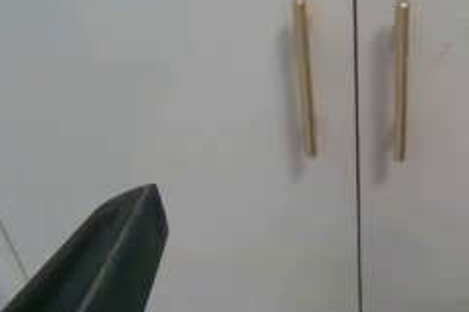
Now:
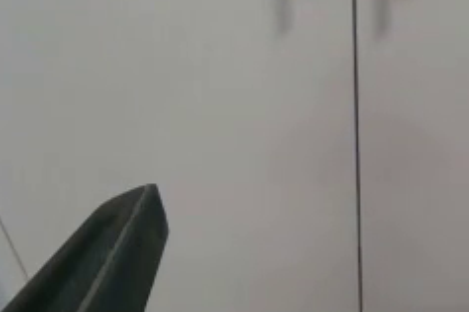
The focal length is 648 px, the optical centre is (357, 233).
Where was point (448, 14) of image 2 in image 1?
[437, 165]
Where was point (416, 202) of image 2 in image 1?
[410, 303]
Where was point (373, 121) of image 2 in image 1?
[372, 242]
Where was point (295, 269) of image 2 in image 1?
out of view
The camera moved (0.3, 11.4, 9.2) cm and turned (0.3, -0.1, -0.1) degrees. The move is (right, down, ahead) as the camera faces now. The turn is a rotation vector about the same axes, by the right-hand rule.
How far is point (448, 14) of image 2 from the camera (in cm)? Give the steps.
In image 1: (437, 165)
Lens distortion: small
Without the rotation = (437, 165) rotated by (-0.3, 0.1, 0.1) degrees = (438, 169)
Disparity in y = 169 − 14 = 155 px
Pixels from centre = 169 − 233 = -64 px
Depth = (focal length × move down − pixels from centre × move ahead) / disparity = (648 × 11.4 − (-64) × 9.2) / 155 = (7387.2 − (-588.8)) / 155 = 7976 / 155 = 51.5 cm
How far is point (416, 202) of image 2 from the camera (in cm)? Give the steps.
In image 1: (410, 303)
Lens distortion: small
Without the rotation = (410, 303) rotated by (-0.3, 0.1, 0.1) degrees = (411, 307)
Disparity in y = 307 − 202 = 105 px
Pixels from centre = 307 − 233 = 74 px
Depth = (focal length × move down − pixels from centre × move ahead) / disparity = (648 × 11.4 − 74 × 9.2) / 105 = (7387.2 − 680.8) / 105 = 6706.4 / 105 = 63.9 cm
